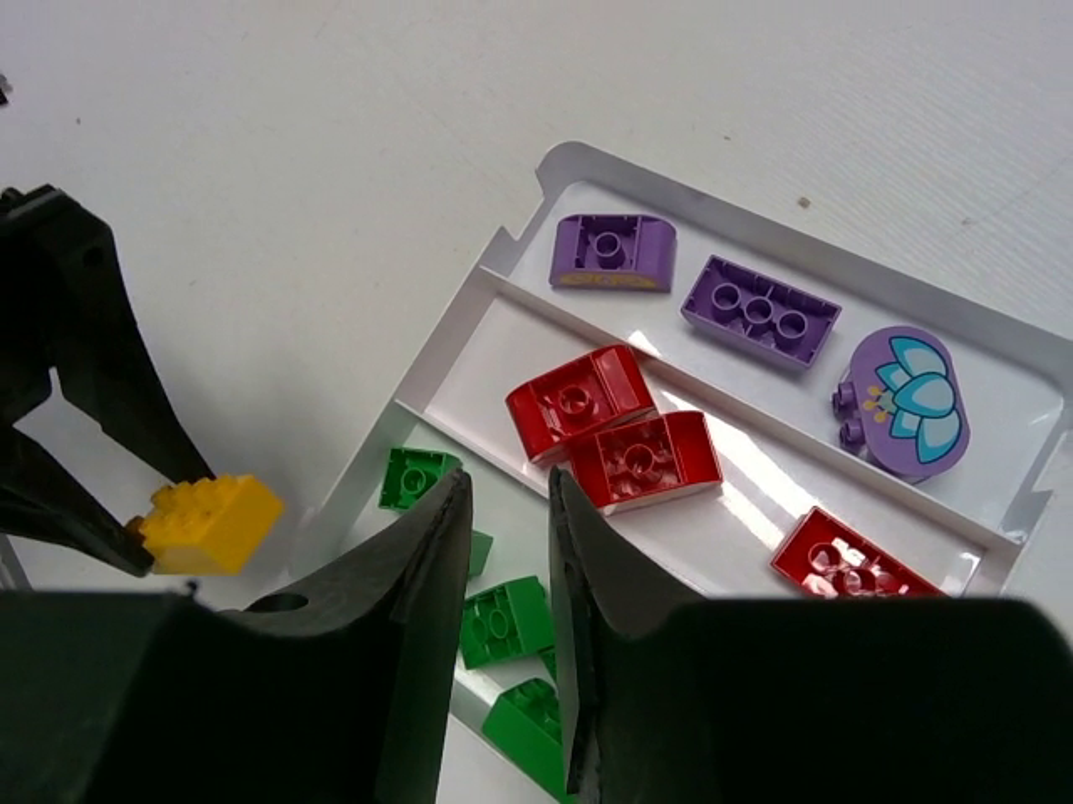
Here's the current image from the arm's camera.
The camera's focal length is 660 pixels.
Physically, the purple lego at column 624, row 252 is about 0.060 metres in length.
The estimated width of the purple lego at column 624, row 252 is 0.037 metres.
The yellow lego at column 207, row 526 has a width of 0.036 metres.
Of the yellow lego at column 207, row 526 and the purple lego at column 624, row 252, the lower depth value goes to the yellow lego.
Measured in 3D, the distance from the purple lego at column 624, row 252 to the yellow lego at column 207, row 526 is 0.228 metres.
